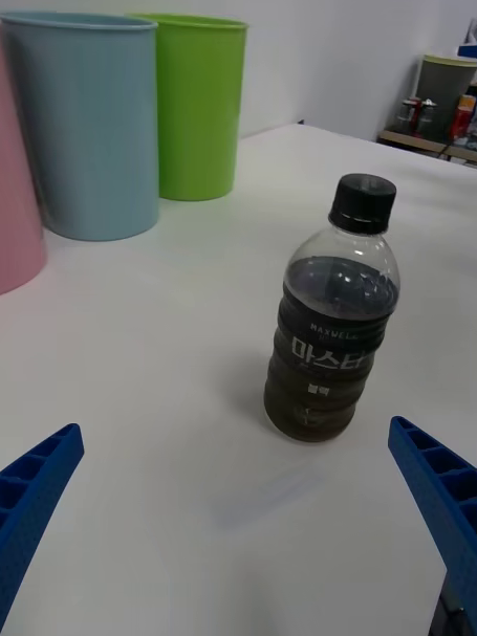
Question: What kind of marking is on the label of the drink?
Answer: The label has pale Korean lettering on a dark background.

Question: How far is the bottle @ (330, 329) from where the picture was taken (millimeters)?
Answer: Looks like 231mm.

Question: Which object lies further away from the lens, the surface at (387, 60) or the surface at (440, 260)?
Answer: The surface at (387, 60).

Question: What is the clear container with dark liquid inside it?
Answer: It is a plastic drink bottle.

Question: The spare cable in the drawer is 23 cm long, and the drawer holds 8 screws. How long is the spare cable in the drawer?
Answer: The spare cable is 23 cm long.

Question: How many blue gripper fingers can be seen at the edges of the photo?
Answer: Two.

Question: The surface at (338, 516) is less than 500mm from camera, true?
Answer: yes

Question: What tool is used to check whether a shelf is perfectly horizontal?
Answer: A spirit level.

